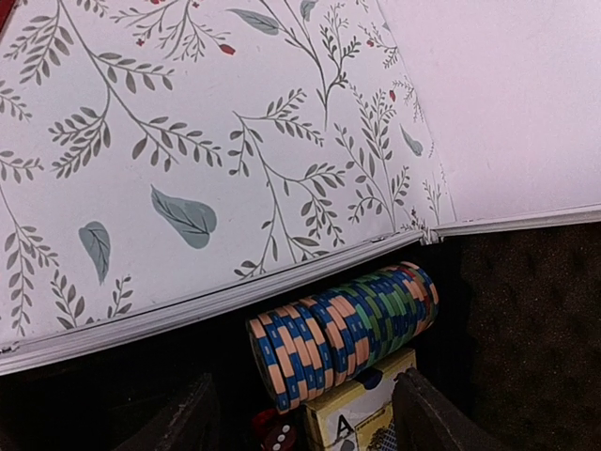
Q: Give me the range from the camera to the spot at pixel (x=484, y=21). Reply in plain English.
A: The spot at pixel (x=484, y=21) appears at a camera distance of 0.166 m.
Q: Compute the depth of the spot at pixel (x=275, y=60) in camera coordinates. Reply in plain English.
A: Judging by eye, the spot at pixel (x=275, y=60) is 0.159 m from the camera.
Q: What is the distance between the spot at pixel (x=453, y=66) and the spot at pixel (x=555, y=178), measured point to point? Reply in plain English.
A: Between the spot at pixel (x=453, y=66) and the spot at pixel (x=555, y=178), the distance is 0.109 m.
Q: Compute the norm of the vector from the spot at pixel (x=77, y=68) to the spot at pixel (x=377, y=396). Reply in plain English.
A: Measured point to point, the spot at pixel (x=77, y=68) and the spot at pixel (x=377, y=396) are 0.200 m apart.
